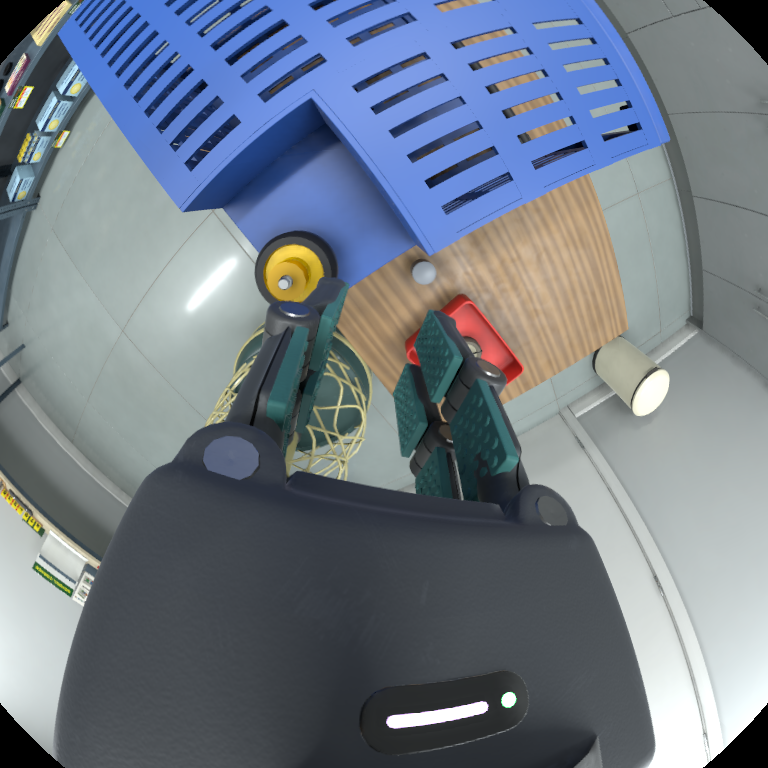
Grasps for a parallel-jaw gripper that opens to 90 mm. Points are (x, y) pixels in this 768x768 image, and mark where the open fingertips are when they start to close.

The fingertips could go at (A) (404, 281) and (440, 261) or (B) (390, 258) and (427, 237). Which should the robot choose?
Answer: A

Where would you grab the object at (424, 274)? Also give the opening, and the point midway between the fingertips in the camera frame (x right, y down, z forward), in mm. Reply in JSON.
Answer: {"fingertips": [[407, 280], [436, 259]], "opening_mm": 54, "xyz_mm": [55, -166, 416]}

